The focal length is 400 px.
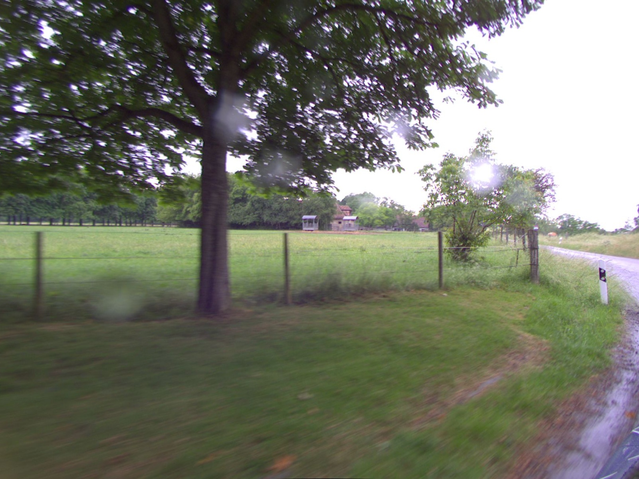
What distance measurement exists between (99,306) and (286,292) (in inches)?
127

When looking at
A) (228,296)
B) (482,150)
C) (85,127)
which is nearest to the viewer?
(228,296)

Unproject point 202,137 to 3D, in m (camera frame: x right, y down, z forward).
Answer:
(-1.94, -1.62, 6.59)

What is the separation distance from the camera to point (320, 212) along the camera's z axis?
76.8m

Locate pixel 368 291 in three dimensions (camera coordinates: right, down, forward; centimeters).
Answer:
(103, 104, 833)

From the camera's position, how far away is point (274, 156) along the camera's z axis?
8.59m

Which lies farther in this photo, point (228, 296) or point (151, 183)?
point (151, 183)

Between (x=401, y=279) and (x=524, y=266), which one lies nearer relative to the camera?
(x=401, y=279)

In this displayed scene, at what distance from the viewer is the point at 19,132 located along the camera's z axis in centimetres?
834

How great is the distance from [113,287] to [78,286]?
695mm

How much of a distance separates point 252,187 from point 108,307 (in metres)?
4.74

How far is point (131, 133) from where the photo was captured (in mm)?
8613

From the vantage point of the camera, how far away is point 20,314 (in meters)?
6.36

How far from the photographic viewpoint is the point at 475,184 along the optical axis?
13.7 meters

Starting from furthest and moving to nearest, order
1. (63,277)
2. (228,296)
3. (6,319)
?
(63,277)
(228,296)
(6,319)

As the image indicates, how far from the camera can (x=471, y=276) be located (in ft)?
29.9

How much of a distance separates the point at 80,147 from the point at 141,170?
4.45ft

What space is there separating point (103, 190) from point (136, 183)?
0.82 meters

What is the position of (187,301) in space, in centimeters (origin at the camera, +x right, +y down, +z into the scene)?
(-243, 111, 738)

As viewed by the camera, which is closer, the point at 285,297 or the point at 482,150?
the point at 285,297

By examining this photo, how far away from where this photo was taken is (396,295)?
8042 millimetres

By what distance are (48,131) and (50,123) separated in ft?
0.90

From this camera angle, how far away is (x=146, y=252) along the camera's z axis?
1819 cm
